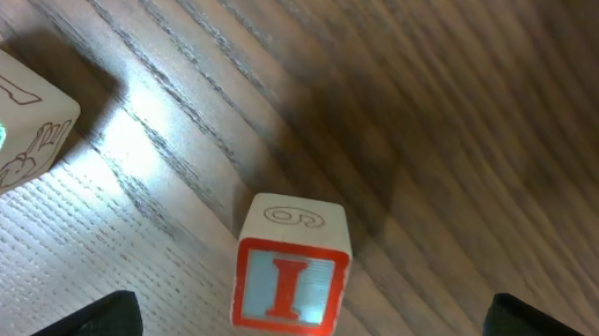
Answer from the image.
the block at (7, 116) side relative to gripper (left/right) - Left
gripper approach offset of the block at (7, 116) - 1.6 cm
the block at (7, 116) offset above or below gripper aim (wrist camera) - 4.7 cm up
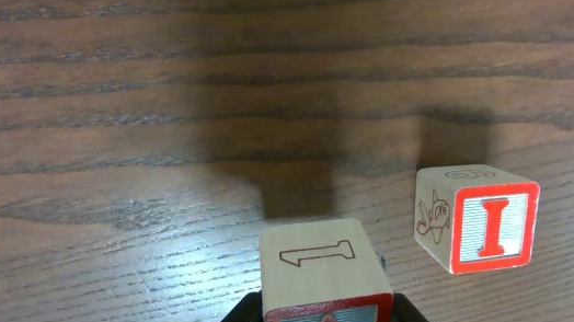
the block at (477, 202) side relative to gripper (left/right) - Right
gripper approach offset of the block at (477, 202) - 2.7 cm
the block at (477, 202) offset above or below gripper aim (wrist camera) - 1.8 cm up
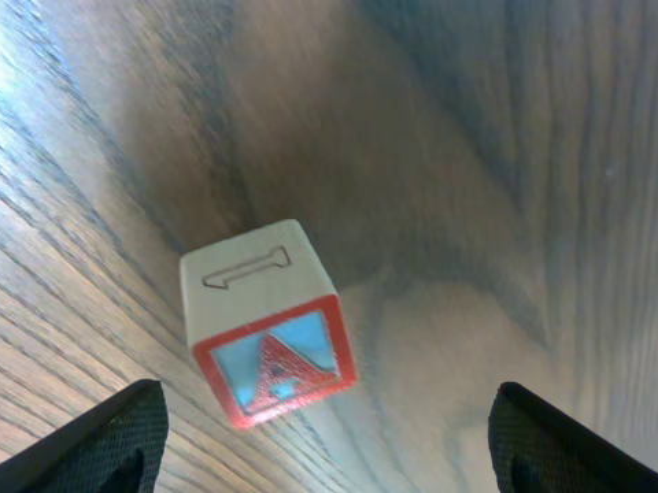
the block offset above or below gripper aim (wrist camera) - 2.0 cm up
